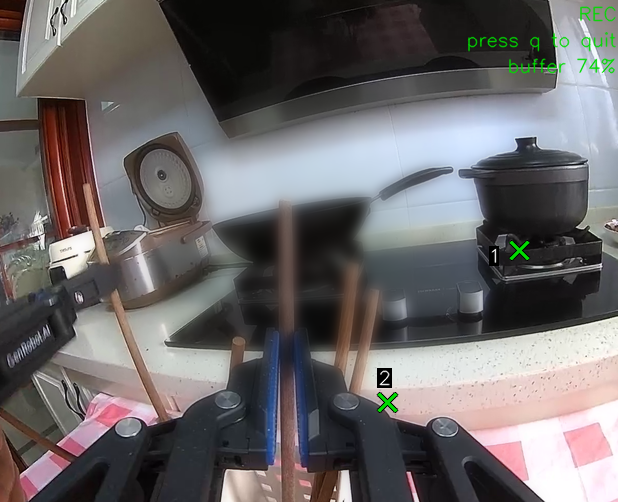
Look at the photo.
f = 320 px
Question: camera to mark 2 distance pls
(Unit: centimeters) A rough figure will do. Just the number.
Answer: 28

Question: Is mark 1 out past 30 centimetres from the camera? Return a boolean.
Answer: True

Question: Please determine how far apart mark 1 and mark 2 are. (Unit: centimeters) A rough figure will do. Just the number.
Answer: 32

